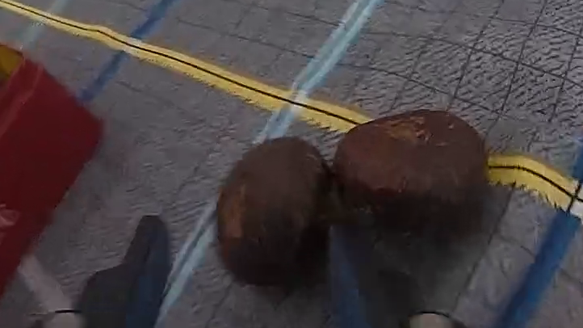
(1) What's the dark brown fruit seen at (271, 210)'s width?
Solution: 0.027 meters
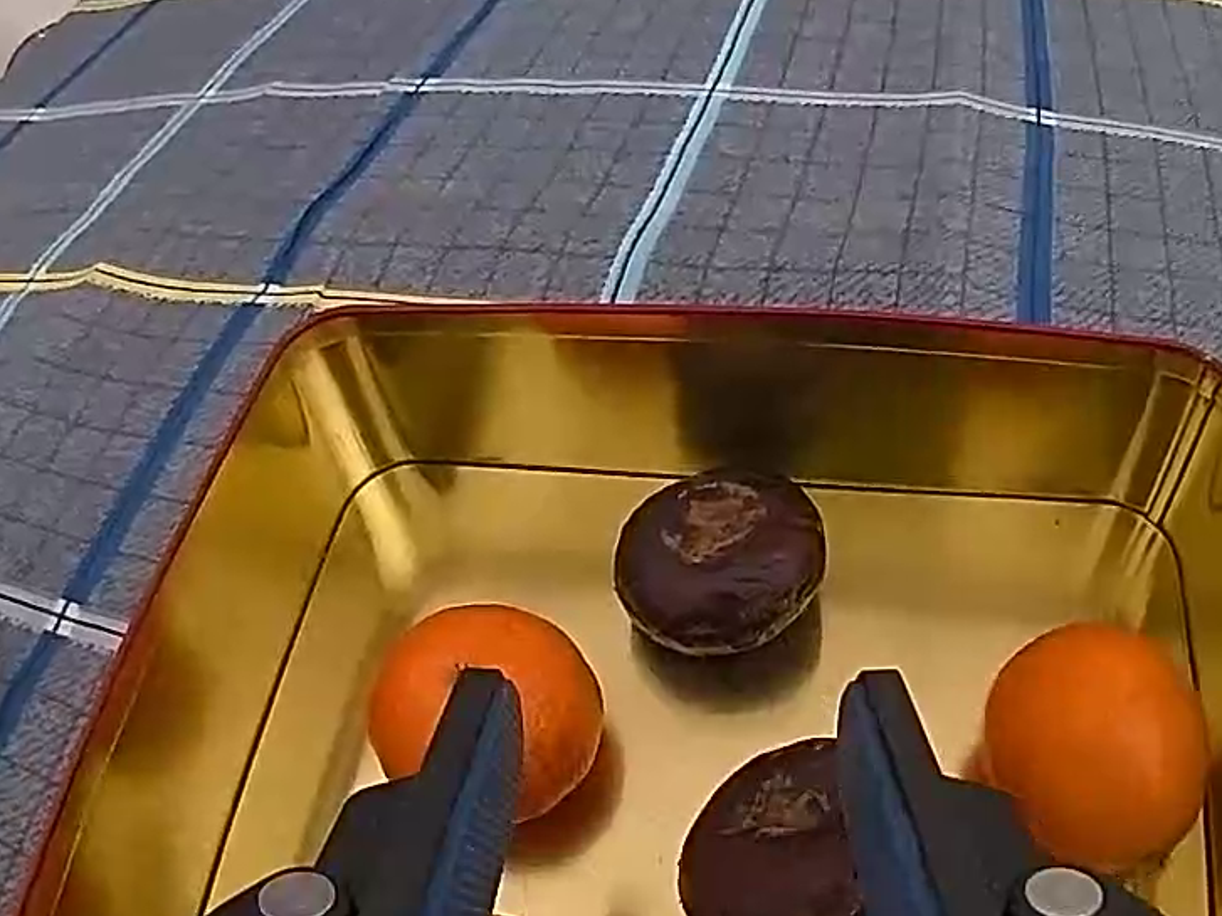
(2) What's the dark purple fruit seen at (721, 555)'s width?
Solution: 0.037 meters
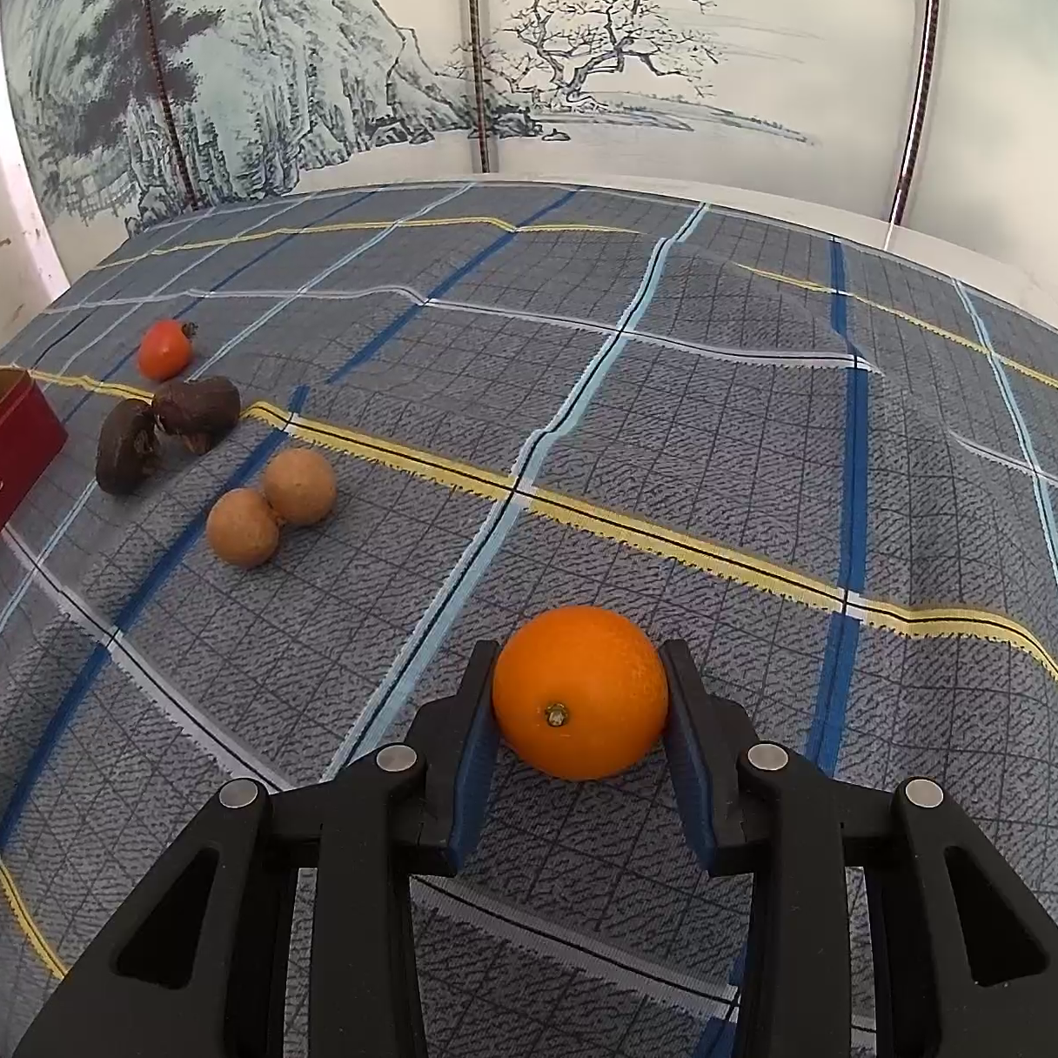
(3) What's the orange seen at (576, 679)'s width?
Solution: 0.033 meters
